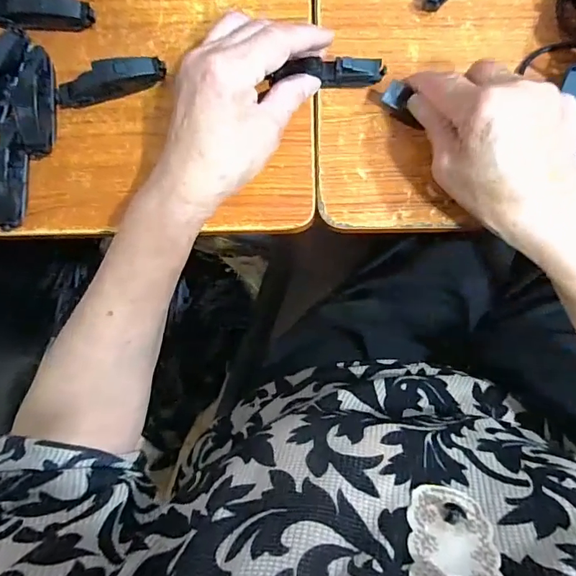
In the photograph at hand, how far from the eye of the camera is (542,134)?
235 millimetres

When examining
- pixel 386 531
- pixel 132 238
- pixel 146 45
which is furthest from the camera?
pixel 146 45

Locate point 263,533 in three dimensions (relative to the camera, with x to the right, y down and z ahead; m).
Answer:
(-0.010, 0.111, 0.217)

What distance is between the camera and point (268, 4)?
317 millimetres

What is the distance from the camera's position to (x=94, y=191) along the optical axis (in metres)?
0.34

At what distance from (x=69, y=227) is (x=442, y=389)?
0.31 m

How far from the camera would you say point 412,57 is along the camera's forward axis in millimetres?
306

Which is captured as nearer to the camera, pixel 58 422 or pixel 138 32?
pixel 58 422

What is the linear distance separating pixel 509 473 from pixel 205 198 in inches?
9.21

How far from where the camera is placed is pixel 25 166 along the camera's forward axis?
1.087ft

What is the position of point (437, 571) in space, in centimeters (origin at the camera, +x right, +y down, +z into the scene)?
(6.5, 12.1, 20.0)

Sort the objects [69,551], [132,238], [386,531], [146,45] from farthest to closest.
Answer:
[146,45] → [132,238] → [69,551] → [386,531]

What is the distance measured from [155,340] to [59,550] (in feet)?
0.41

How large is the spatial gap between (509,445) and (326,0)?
12.88 inches

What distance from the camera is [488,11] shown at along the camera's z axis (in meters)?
0.30

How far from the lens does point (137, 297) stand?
29.8 cm

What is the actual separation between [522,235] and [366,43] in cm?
18.0

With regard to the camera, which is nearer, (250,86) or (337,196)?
(250,86)

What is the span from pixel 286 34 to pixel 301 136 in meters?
0.07

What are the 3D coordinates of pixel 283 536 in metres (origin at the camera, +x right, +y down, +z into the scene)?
(-0.001, 0.110, 0.212)

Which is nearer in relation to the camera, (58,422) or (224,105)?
(224,105)

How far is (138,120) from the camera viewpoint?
32.9 centimetres

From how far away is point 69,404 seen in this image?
295 millimetres
